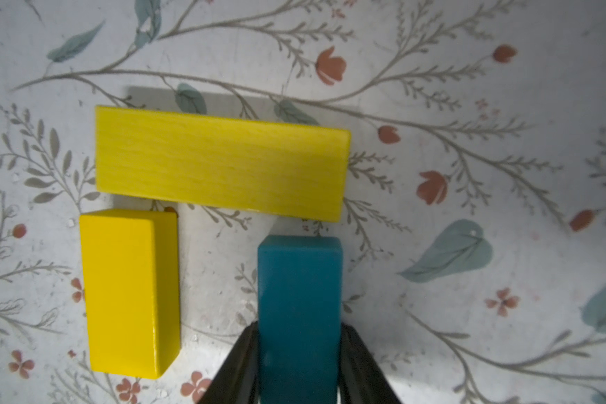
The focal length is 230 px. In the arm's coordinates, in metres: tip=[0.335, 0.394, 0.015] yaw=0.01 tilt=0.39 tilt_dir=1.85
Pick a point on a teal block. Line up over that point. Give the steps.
Teal block: at (300, 290)
Spot straight below the gripper: (303, 338)
Error right in the image ≈ 0.000 m
Error up in the image ≈ 0.024 m
Image right, in the arm's axes = (cos(yaw), sin(yaw)) = (cos(0.01), sin(0.01)) = (1.000, 0.010)
Image up, in the arm's axes = (-sin(yaw), cos(yaw)) = (-0.010, 1.000)
Move = error right · image right + error up · image up = 0.000 · (1.000, 0.010) + 0.024 · (-0.010, 1.000) = (0.000, 0.024) m
Goal = tip + move = (0.335, 0.394) + (0.000, 0.024) = (0.335, 0.418) m
Distance to move = √(0.000² + 0.024²) = 0.024 m
Already lined up (within 0.02 m)? 0.024 ≥ 0.02, so no
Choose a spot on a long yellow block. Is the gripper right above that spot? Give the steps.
Long yellow block: at (220, 162)
Spot straight below the gripper: (303, 338)
Error right in the image ≈ -0.027 m
Error up in the image ≈ 0.064 m
Image right, in the arm's axes = (cos(yaw), sin(yaw)) = (cos(0.01), sin(0.01)) = (1.000, 0.010)
Image up, in the arm's axes = (-sin(yaw), cos(yaw)) = (-0.010, 1.000)
Move = error right · image right + error up · image up = -0.027 · (1.000, 0.010) + 0.064 · (-0.010, 1.000) = (-0.028, 0.064) m
Goal = tip + move = (0.335, 0.394) + (-0.028, 0.064) = (0.307, 0.458) m
Distance to move = √((-0.028)² + 0.064²) = 0.070 m
Lined up (within 0.02 m)? 0.070 ≥ 0.02, so no
